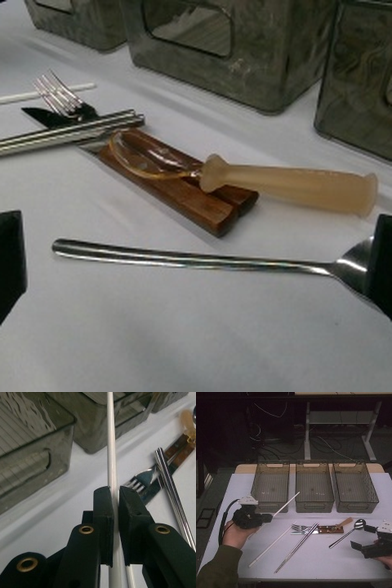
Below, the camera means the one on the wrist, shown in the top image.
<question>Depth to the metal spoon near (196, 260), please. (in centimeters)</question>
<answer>16.6 cm</answer>
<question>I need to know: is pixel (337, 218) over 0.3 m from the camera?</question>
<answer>No</answer>
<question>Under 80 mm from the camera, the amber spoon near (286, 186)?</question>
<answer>No</answer>
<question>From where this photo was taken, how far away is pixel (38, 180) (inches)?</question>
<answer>8.4 in</answer>
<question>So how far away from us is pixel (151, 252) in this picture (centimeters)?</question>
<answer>17.1 cm</answer>
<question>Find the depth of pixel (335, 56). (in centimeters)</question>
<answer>18.6 cm</answer>
